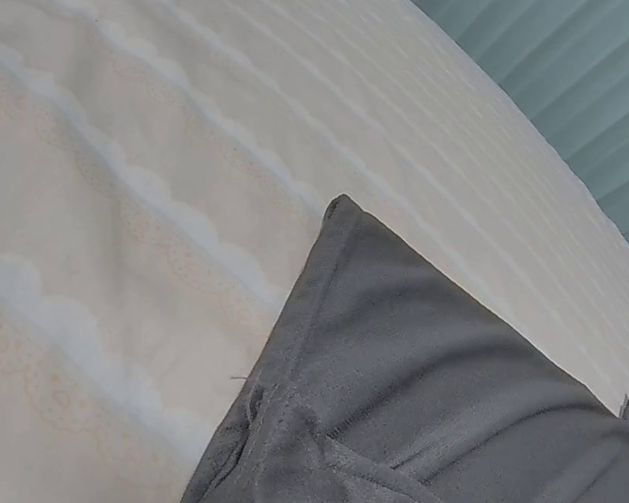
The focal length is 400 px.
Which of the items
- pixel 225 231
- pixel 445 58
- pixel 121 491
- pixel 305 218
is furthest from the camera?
pixel 445 58

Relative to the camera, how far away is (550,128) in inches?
54.16

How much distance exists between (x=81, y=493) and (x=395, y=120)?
1.278 feet

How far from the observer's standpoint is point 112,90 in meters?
0.202

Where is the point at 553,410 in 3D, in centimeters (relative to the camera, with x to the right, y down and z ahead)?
(18.4, 11.5, 25.7)

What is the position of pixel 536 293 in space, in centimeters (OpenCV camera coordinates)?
(22.3, 3.5, 36.7)

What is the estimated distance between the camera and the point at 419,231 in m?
0.290

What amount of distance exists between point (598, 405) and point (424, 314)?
0.246 m

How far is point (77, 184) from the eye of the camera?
157mm

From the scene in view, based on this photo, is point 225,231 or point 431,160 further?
point 431,160

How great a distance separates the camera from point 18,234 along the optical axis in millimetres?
131

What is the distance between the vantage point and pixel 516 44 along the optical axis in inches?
50.50

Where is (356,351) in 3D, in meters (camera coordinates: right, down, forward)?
(0.019, 0.046, 0.180)

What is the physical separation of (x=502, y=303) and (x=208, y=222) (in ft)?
0.795

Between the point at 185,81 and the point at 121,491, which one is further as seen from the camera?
the point at 185,81

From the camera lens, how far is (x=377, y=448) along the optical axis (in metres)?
0.154

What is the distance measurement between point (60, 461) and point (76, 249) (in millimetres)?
77

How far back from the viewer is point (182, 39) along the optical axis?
0.889 feet

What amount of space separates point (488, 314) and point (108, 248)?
0.238 m

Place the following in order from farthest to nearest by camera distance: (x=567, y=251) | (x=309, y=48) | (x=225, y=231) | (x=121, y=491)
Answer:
(x=567, y=251), (x=309, y=48), (x=225, y=231), (x=121, y=491)

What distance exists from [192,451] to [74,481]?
39 millimetres

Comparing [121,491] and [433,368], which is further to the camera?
[433,368]

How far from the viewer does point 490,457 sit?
18.8 centimetres
